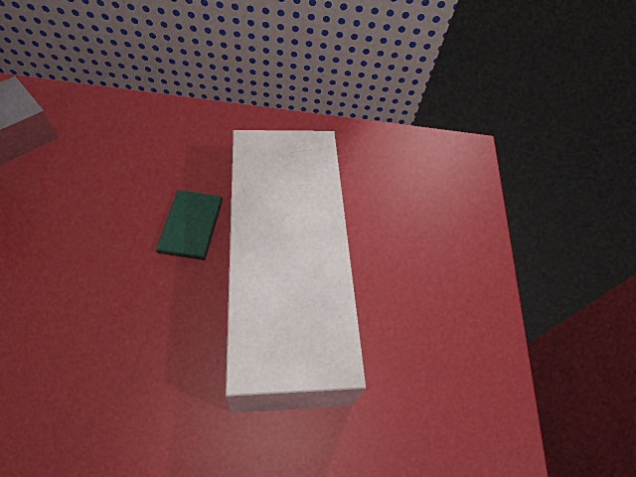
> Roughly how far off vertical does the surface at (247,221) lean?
~90°.
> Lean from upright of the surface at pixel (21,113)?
~89°.
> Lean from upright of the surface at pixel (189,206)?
~90°.
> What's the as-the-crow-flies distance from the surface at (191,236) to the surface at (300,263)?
~105 millimetres.
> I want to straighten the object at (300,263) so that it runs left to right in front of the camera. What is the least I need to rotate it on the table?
~86°.
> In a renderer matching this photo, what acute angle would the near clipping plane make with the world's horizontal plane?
~31°.
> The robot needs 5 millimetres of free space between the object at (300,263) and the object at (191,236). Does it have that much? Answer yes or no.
Yes.
